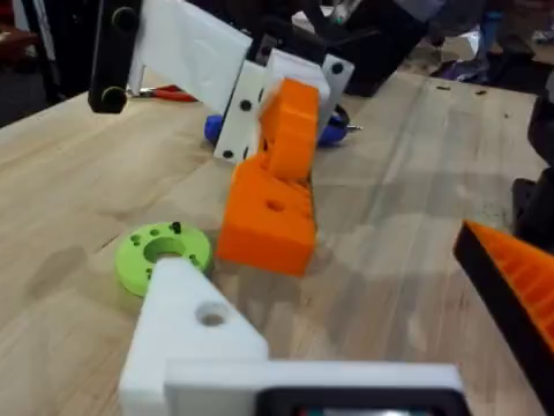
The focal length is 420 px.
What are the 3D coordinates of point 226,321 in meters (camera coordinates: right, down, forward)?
(-0.016, 0.037, 0.134)

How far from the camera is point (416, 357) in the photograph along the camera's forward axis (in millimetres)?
337

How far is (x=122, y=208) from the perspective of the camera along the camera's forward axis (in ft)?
1.54

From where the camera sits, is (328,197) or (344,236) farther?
(328,197)

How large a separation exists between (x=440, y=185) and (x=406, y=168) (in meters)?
0.05

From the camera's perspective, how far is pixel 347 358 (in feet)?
1.09

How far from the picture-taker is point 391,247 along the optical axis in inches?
17.56

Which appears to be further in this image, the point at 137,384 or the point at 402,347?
the point at 402,347

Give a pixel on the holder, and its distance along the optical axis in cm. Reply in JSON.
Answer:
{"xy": [135, 266], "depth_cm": 37.1}

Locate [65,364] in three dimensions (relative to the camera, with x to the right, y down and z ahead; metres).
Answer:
(-0.159, 0.118, 0.310)

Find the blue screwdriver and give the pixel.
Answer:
[334, 130]

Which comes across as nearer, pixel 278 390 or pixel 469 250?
pixel 278 390

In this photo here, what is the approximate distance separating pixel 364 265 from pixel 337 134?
0.794 ft

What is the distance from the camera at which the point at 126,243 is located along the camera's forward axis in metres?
0.39

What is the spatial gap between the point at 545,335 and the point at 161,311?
13.0 cm

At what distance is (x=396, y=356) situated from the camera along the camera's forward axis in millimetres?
337

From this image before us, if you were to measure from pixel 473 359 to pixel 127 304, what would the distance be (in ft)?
0.95

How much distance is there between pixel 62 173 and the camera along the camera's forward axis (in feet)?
1.71

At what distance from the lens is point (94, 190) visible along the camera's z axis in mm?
497
